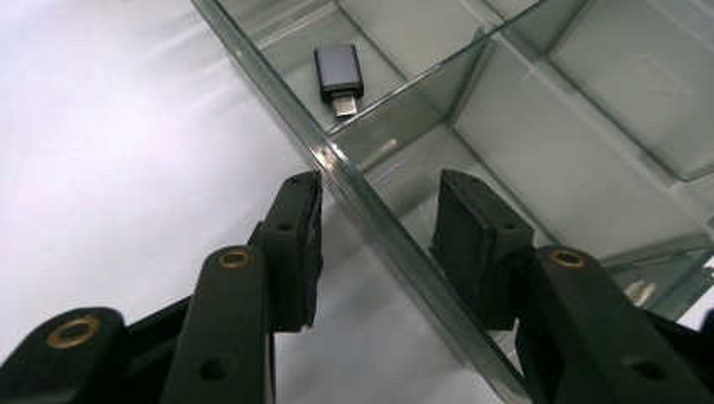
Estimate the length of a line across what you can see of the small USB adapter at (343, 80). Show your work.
Actual span: about 1.3 cm
Endpoints: (320, 84), (360, 78)
Span in the image = sqrt((360 - 320)^2 + (84 - 78)^2) = 40 px
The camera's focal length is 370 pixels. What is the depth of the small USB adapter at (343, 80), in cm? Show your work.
Distance = focal length * actual span / span in the image = 370 * 1.3 / 40 = 12.0 cm
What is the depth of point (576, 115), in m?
0.078
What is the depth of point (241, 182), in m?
0.115
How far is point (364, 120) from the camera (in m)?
0.080
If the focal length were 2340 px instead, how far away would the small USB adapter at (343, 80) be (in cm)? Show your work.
Distance = focal length * actual span / span in the image = 2340 * 1.3 / 40 = 76.0 cm
